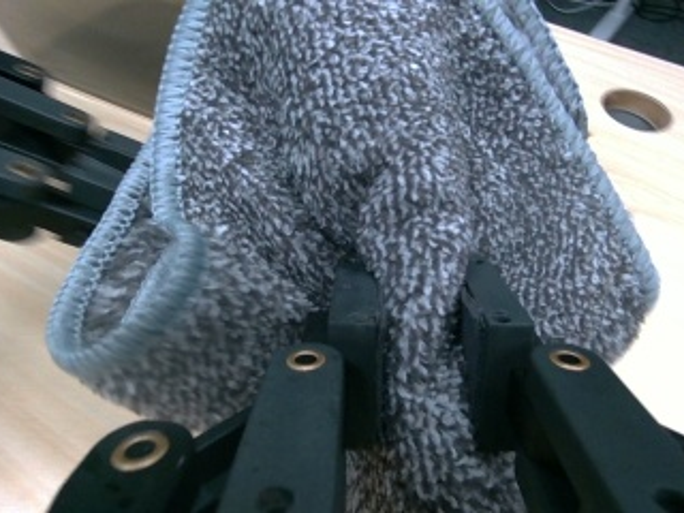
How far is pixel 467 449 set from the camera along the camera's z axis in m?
0.078

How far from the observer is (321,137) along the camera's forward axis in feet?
0.303

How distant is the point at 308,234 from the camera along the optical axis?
9.6cm

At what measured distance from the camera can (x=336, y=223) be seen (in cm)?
9.5

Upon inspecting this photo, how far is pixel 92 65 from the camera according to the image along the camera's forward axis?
1.017ft

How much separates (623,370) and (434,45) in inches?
7.34

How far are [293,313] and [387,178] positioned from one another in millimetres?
32

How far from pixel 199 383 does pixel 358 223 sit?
0.046m

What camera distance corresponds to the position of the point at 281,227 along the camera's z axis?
0.095 meters

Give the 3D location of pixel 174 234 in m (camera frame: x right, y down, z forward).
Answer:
(-0.031, -0.004, 0.089)

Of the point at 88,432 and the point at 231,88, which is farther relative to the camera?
the point at 88,432

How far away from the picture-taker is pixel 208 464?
0.215 feet

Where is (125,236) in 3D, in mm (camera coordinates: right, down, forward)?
(-44, -4, 97)

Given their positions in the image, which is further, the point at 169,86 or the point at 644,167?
the point at 644,167

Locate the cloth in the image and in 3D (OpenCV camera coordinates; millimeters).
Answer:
(387, 161), at (9, -19, 90)

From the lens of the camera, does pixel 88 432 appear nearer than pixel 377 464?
No

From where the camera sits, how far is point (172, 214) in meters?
0.090

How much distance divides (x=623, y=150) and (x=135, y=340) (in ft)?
1.053
